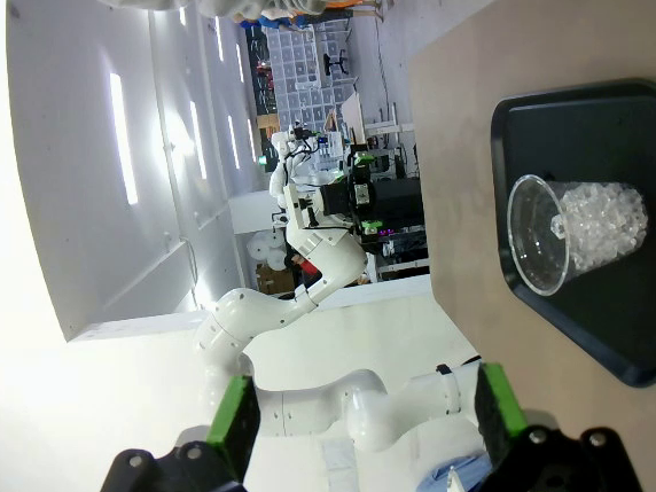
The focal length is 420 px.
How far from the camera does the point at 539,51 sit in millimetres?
375

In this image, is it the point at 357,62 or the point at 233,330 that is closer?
the point at 233,330

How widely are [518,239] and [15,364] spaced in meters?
2.561

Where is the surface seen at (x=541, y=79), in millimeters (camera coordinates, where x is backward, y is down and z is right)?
(-388, -186, 237)

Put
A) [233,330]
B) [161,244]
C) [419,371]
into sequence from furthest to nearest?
[161,244]
[419,371]
[233,330]

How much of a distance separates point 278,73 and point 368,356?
5.393 m

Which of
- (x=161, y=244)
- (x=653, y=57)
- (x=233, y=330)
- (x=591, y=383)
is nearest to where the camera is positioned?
(x=653, y=57)

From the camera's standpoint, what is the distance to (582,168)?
35.0cm

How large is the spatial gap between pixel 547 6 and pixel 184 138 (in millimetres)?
4564

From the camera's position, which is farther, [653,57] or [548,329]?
[548,329]

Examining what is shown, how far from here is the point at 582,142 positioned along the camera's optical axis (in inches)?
13.43

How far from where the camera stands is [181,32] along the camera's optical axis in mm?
4414

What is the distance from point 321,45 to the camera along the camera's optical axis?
6.108 metres

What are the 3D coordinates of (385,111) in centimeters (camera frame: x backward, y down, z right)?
(-466.7, -159.7, 68.4)

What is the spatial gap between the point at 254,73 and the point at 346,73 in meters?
1.625

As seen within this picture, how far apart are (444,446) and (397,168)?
2.434m

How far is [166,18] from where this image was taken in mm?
3910

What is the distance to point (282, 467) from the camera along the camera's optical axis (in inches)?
85.84

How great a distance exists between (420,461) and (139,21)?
4302 mm

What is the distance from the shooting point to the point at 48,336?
1.784 meters

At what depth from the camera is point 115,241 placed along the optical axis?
266.3cm

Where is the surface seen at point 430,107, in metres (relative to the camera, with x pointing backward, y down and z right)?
(-0.790, -0.285, 0.209)
